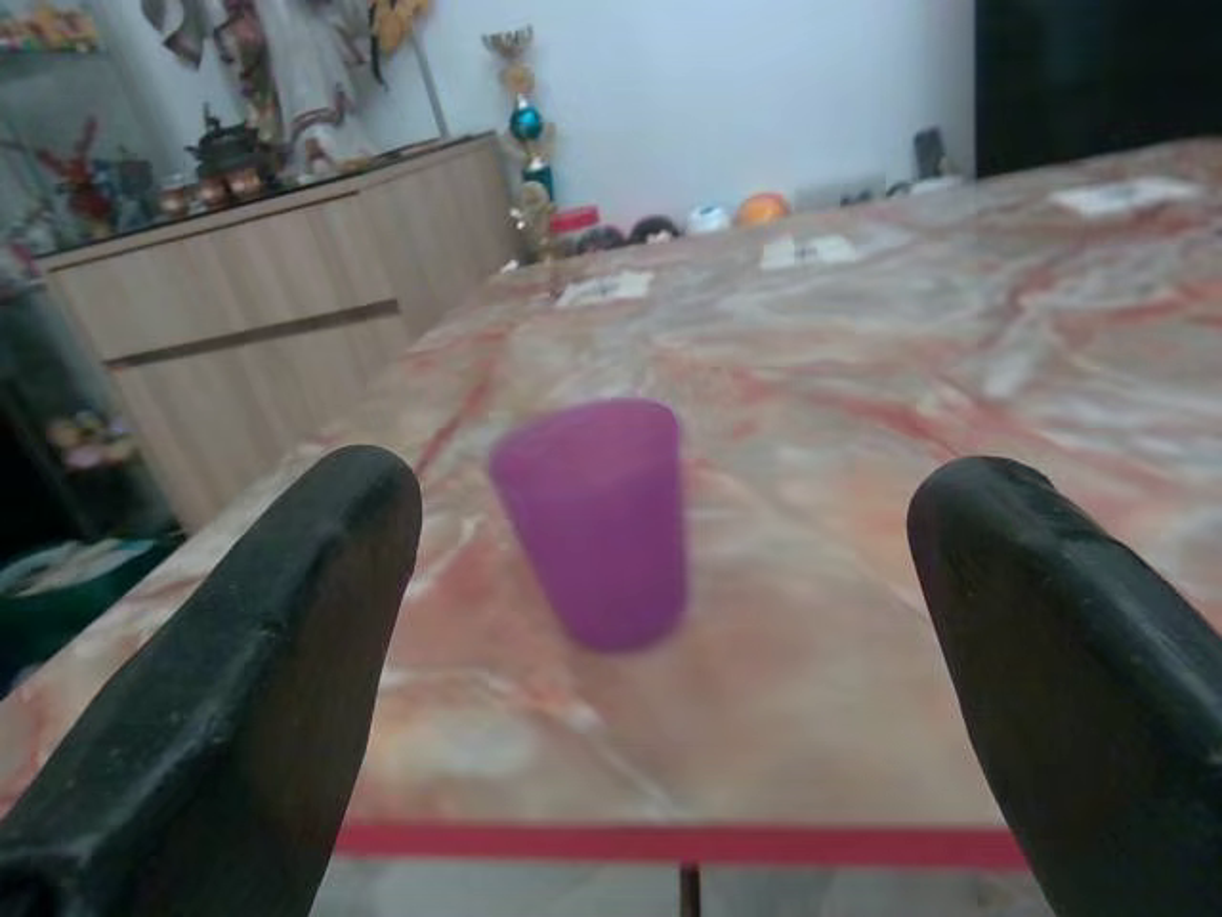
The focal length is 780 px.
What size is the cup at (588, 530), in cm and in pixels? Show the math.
Physical size ≈ 9.4 cm
Opposite edges: (582, 403), (594, 649)
Size in pixels = √((594 - 582)² + (649 - 403)²) = 246 px
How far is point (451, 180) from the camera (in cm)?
128.6
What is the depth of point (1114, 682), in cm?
6.4
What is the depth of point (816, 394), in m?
0.47
